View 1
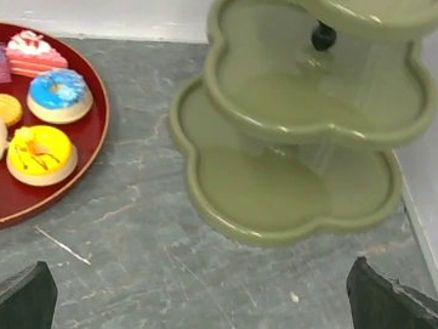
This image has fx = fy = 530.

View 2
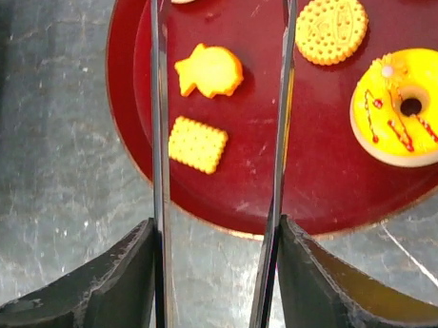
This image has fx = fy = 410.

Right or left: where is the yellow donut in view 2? Right
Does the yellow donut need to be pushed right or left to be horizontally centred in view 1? Right
